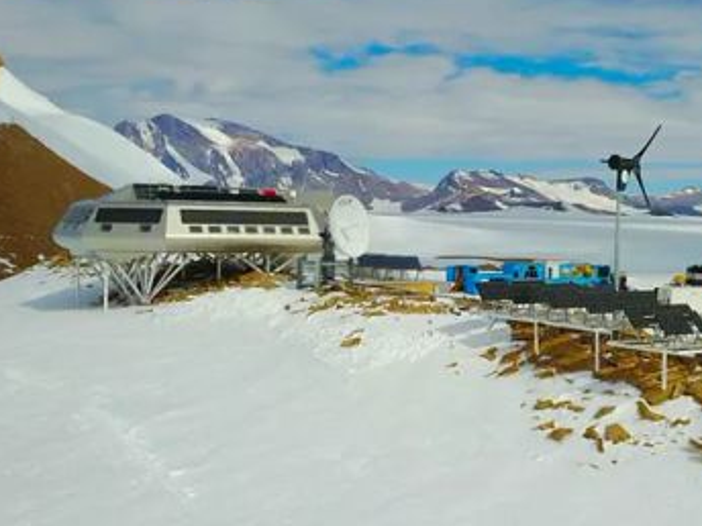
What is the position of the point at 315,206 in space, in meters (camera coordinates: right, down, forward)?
(-2.22, -3.58, 62.48)

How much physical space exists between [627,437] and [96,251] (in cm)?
3879

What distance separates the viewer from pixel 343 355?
38.1 meters

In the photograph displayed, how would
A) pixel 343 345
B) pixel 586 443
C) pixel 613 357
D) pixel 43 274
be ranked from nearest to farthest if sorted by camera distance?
pixel 586 443 < pixel 613 357 < pixel 343 345 < pixel 43 274

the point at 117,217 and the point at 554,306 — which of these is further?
the point at 117,217

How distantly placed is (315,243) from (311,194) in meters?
6.44

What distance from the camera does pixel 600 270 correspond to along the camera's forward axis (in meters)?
64.8

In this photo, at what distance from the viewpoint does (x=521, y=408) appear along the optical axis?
29.0m

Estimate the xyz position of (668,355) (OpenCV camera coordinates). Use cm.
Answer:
(1013, 298, 3005)

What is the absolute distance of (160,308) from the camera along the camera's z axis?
5559cm

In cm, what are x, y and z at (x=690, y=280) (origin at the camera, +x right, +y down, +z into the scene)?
(2412, 123, 6665)

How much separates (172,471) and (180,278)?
36.5 metres

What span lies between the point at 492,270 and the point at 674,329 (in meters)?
30.9

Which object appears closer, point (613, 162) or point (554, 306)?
point (554, 306)

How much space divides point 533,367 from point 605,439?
6.98 m

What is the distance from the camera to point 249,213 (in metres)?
58.8

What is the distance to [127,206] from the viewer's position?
56.4 metres

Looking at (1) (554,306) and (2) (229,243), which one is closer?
(1) (554,306)

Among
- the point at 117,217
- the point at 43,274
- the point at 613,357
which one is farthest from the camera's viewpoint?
the point at 43,274

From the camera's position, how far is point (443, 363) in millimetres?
34464

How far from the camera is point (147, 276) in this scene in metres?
58.8

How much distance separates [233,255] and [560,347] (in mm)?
30086

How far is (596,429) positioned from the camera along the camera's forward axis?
26051 millimetres
